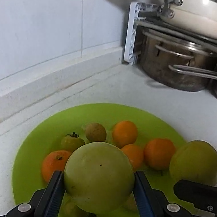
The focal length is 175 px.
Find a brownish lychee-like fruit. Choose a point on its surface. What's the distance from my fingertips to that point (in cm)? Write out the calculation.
Where the fingertips would meet: at (98, 175), depth ≈ 13.1 cm
Brownish lychee-like fruit: at (96, 132), depth ≈ 21.7 cm
Forward = object depth - fingertip depth = 21.7 - 13.1 = 8.6 cm
Right of the fingertips ≈ -0.2 cm
Down from the fingertips ≈ -3.2 cm
Straight-line distance = √(forward² + right² + down²) = √(8.6² + (-0.2)² + (-3.2)²) = 9.2 cm
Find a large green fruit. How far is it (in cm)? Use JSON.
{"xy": [99, 164], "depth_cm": 9.9}
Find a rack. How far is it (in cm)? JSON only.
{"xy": [131, 30], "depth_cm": 35.2}
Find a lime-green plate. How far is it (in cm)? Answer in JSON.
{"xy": [32, 161], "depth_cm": 18.9}
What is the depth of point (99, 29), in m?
0.33
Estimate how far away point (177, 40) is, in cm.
28.1
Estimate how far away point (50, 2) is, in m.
0.22
